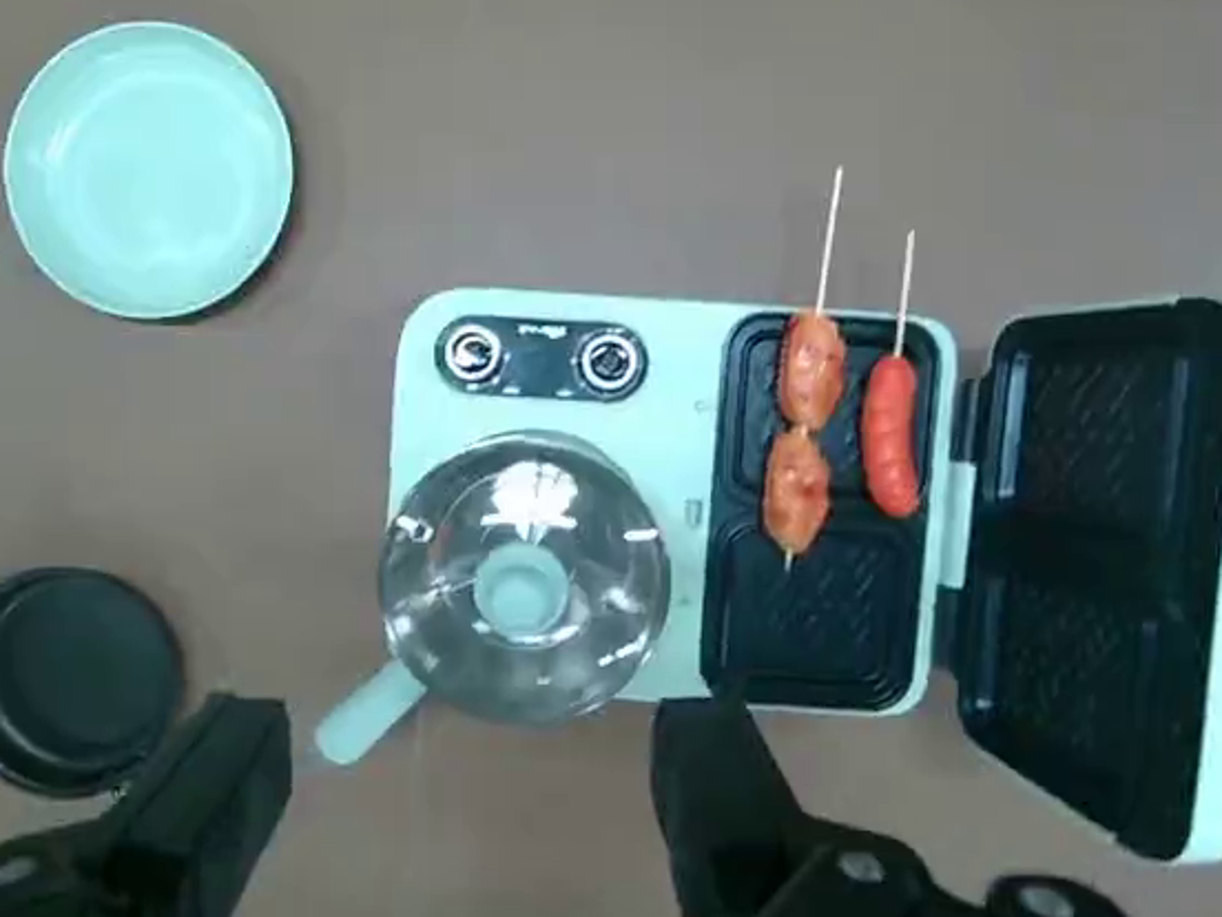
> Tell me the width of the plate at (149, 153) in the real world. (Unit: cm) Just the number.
19.4
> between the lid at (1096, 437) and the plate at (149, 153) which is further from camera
plate
